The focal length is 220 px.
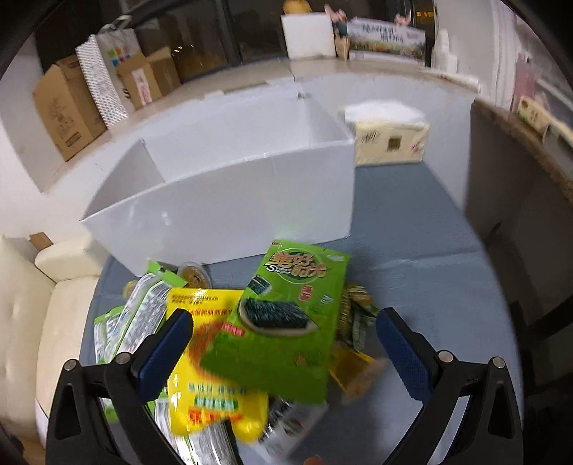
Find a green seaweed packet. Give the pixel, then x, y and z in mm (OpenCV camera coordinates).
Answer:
(287, 314), at (3, 45, 143)

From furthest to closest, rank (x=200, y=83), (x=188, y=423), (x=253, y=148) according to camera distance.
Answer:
(x=200, y=83) → (x=253, y=148) → (x=188, y=423)

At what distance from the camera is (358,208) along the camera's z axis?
26.4 cm

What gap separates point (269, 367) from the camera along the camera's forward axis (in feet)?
0.377

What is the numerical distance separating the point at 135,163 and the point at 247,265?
251mm

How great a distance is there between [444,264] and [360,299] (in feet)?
0.415

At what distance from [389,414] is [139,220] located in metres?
0.284

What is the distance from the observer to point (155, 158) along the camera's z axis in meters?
0.320

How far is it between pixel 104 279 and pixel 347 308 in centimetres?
34.9

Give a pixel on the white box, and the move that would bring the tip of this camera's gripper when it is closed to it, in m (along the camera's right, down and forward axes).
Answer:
[221,200], offset (-0.052, -0.076, 0.047)

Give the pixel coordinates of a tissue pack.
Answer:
[390, 142]

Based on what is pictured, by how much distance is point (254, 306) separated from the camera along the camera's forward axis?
14.7cm

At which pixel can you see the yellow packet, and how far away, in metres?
(211, 379), 0.130 metres

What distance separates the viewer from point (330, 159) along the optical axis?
15.7cm

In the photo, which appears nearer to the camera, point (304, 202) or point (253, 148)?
point (304, 202)

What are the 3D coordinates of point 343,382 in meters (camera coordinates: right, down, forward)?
(0.045, 0.101, 0.138)

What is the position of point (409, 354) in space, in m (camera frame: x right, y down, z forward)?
(0.051, 0.043, 0.071)

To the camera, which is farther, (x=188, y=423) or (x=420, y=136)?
(x=420, y=136)

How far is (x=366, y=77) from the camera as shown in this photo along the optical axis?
0.315m

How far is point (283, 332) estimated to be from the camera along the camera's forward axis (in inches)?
5.20

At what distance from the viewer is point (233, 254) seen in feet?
0.785
